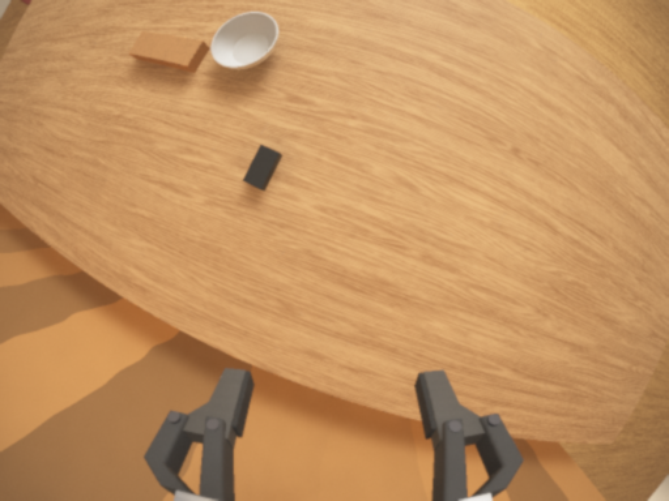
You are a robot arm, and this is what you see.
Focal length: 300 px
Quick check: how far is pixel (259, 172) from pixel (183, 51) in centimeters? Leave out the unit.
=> 22.5
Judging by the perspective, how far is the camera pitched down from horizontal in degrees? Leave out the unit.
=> 83
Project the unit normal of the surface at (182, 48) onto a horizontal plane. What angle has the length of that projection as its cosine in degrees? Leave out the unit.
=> 90
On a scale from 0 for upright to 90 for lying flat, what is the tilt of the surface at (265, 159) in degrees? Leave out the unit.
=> 89
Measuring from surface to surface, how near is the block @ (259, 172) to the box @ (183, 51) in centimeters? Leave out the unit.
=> 16.8
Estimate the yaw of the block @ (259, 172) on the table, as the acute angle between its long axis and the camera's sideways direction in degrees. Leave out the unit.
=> 63
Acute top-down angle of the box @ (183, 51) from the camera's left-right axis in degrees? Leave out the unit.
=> 26
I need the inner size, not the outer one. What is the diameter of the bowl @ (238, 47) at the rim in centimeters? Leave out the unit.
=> 8.8
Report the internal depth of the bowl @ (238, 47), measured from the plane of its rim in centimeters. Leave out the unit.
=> 2.8
